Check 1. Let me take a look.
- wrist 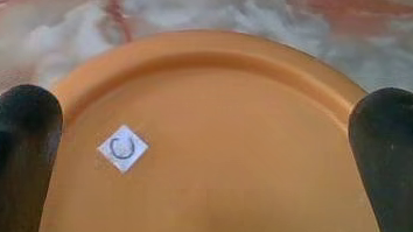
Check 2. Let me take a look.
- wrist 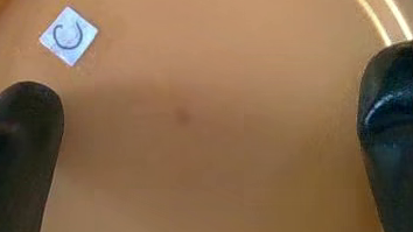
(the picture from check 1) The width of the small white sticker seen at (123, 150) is 1.2 cm.
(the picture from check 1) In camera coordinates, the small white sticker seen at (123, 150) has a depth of 14.6 cm.
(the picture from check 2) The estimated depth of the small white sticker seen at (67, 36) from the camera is 11.2 cm.
